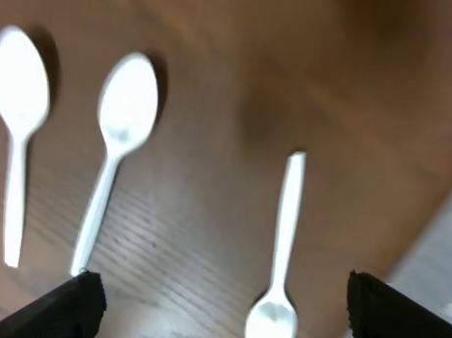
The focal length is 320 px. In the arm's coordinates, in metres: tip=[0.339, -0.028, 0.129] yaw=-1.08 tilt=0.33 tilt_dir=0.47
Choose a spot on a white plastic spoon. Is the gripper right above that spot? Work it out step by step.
White plastic spoon: pixel (17, 73)
Going straight down, the gripper lands at: (219, 199)
Offset right in the picture ≈ -0.135 m
Offset up in the picture ≈ 0.086 m
Picture right, in the arm's axes = (cos(yaw), sin(yaw)) = (cos(-1.08), sin(-1.08)) = (0.471, -0.882)
Picture up, in the arm's axes = (-sin(yaw), cos(yaw)) = (0.882, 0.471)
Move = offset right × picture right + offset up × picture up = -0.135 × (0.471, -0.882) + 0.086 × (0.882, 0.471) = (0.012, 0.160) m
New position = tip + move = (0.339, -0.028) + (0.012, 0.160) = (0.351, 0.132) m
Distance to move = √(0.012² + 0.160²) = 0.160 m
Lined up (within 0.02 m)? 0.160 ≥ 0.02, so no
